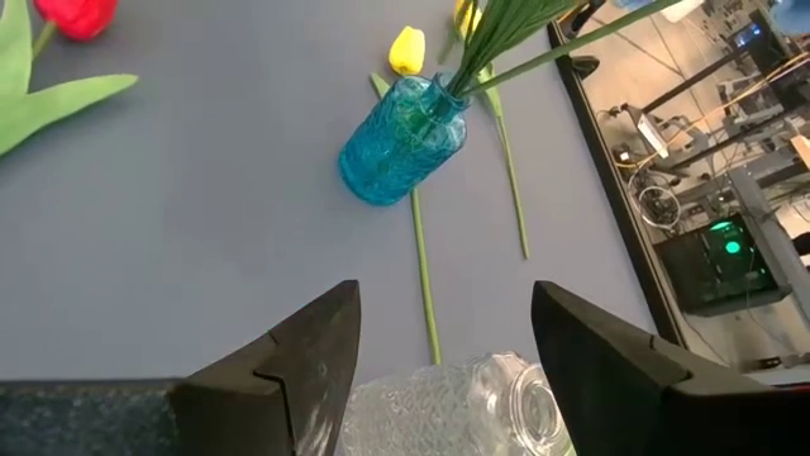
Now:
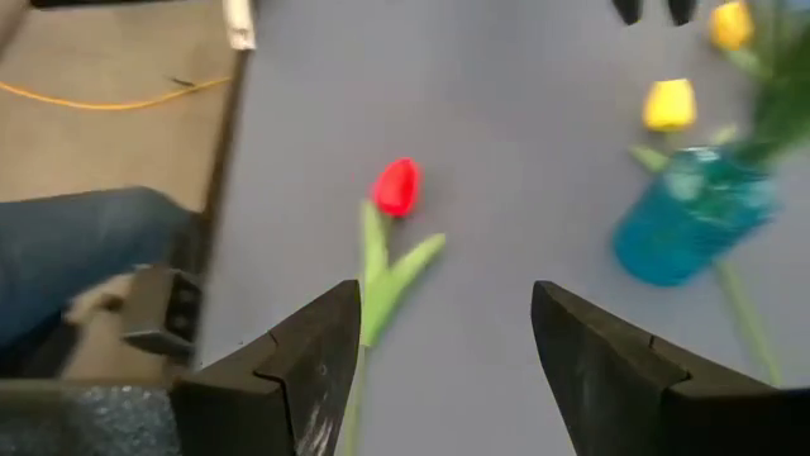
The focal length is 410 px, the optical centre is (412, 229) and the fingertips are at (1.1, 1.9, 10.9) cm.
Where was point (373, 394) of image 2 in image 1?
out of view
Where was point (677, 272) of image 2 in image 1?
[390, 193]
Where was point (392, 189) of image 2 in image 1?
out of view
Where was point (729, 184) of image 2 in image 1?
[439, 112]
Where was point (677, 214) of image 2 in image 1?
[395, 138]
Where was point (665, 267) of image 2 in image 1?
[380, 188]
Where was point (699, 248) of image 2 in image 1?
[408, 172]
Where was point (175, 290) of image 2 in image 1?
out of view
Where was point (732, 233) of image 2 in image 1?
[433, 162]
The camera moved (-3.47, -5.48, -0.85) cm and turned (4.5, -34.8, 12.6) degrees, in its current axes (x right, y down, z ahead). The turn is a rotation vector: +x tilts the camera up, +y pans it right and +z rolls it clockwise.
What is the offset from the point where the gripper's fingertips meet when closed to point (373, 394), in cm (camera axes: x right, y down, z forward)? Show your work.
In image 1: out of view, so can't triangulate
Estimated depth ≈ 26.1 cm
Right of the camera = (x - centre x) * depth / focal length = (373 - 412) * 26.1 / 410 = -2.5 cm
Down from the camera = (y - centre y) * depth / focal length = (394 - 229) * 26.1 / 410 = 10.5 cm
Offset = (right, down, depth) - fingertips = (-2.5, 10.5, 26.1) - (1.1, 1.9, 10.9) = (-3.6, 8.6, 15.2) cm
Between the fingers? no
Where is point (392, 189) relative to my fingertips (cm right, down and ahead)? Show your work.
In image 1: out of view, so can't triangulate
Estimated depth ≈ 31.1 cm
Right of the camera = (x - centre x) * depth / focal length = (392 - 412) * 31.1 / 410 = -1.5 cm
Down from the camera = (y - centre y) * depth / focal length = (189 - 229) * 31.1 / 410 = -3.0 cm
Offset = (right, down, depth) - fingertips = (-1.5, -3.0, 31.1) - (1.1, 1.9, 10.9) = (-2.6, -4.9, 20.2) cm
Between the fingers? no
